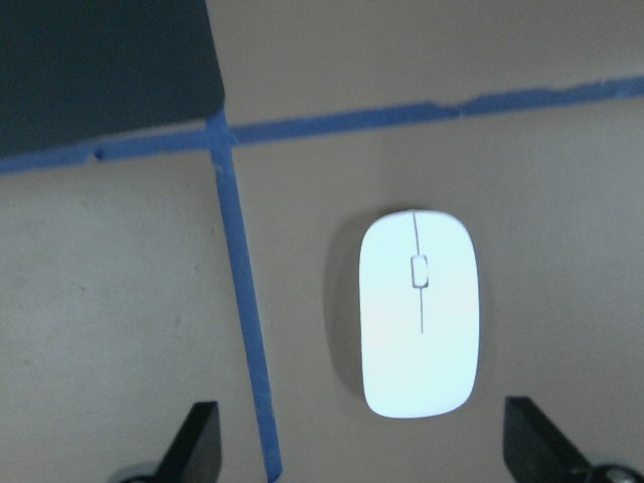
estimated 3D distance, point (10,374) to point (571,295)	297mm
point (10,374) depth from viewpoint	246mm
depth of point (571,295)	243mm
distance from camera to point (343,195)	228mm
